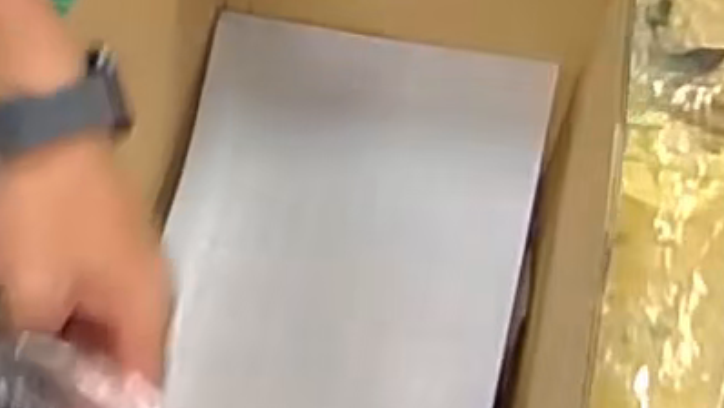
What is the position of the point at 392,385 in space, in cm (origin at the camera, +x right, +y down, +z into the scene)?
(2.1, 13.0, 81.8)

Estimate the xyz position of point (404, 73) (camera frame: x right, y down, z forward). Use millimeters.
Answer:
(32, -99, 855)

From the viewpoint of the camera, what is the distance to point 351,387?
82.1 centimetres

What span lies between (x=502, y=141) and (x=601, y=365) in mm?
195

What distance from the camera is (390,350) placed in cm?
82.6

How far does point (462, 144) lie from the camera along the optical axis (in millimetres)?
844

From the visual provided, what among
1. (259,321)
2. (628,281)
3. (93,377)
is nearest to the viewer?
(93,377)

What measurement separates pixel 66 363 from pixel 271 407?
0.380m

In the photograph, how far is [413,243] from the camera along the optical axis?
84.2 cm

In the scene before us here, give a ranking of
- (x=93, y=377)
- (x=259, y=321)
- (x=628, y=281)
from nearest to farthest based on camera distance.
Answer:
(x=93, y=377), (x=628, y=281), (x=259, y=321)

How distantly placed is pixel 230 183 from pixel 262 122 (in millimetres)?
52

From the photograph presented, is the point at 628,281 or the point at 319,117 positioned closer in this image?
the point at 628,281

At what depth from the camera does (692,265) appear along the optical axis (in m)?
0.773

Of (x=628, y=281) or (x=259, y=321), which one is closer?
(x=628, y=281)

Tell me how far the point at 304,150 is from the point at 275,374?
16.9cm

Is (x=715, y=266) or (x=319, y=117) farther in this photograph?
(x=319, y=117)

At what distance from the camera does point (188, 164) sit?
855 millimetres

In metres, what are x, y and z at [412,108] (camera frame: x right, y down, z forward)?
(0.037, -0.072, 0.852)

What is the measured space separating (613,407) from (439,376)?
14.5 cm

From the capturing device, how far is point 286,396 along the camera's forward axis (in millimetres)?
821

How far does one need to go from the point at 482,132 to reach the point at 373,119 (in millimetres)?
82

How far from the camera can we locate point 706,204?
2.599 ft

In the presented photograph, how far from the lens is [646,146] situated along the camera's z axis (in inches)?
31.72
